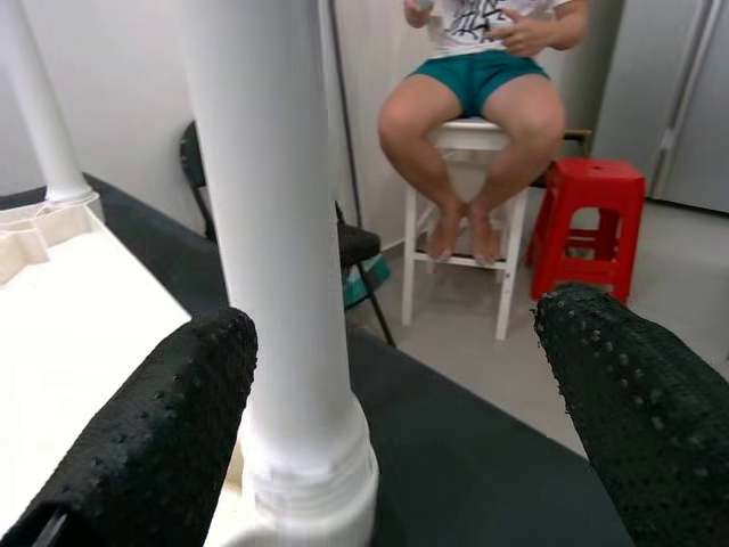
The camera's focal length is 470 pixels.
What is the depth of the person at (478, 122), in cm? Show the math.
Physical size ≈ 40.2 cm
Edge pixels: (386, 102), (562, 141)
Size in the image = sqrt((562 - 386)^2 + (141 - 102)^2) = 180 px
Depth = focal length * physical size / size in the image = 470 * 40.2 / 180 = 105.0 cm
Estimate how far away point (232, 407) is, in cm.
8.5
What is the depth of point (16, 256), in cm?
35.1
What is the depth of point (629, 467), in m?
0.07
